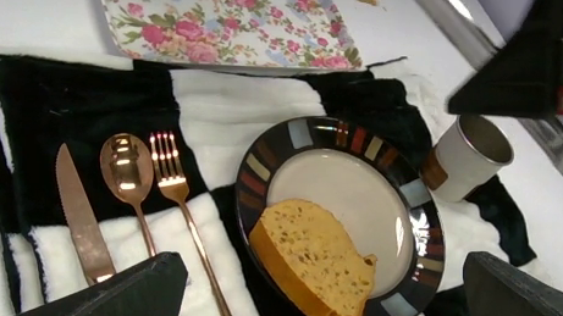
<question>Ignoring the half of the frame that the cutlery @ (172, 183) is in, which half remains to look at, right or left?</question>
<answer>Right</answer>
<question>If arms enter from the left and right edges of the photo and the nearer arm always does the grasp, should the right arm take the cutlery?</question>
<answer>No</answer>
